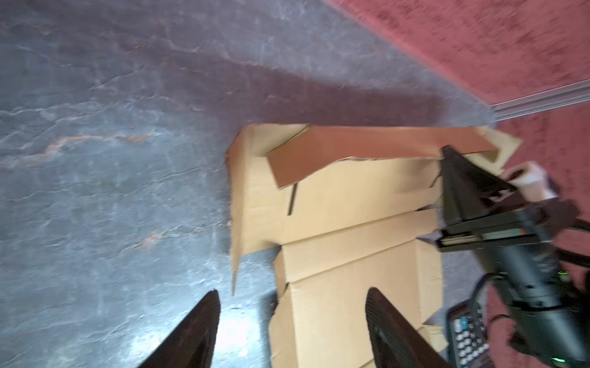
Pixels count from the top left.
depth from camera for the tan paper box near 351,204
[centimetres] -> 29.2 cm
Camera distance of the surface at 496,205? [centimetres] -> 19.6 cm
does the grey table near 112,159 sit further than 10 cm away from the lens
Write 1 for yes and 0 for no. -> 1
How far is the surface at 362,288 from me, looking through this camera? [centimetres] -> 33.2 cm
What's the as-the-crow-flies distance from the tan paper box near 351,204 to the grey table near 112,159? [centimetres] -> 28.0 cm
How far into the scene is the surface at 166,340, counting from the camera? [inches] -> 2.6 in
